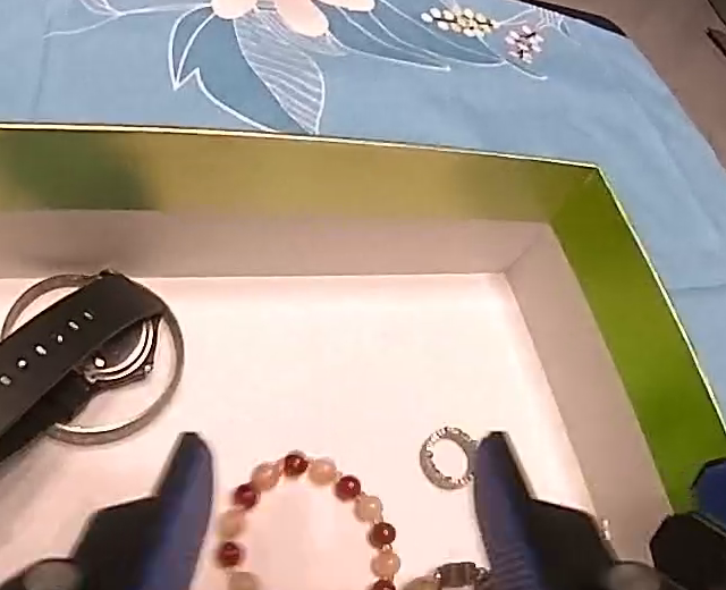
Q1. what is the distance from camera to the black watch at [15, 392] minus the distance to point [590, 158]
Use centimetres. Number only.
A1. -23.3

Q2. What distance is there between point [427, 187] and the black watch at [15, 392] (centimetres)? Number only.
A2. 14.3

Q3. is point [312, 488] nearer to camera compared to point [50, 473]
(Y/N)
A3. N

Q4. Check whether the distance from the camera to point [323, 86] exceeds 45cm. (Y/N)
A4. N

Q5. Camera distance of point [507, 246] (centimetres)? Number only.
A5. 27.9

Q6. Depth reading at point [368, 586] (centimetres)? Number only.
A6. 20.4

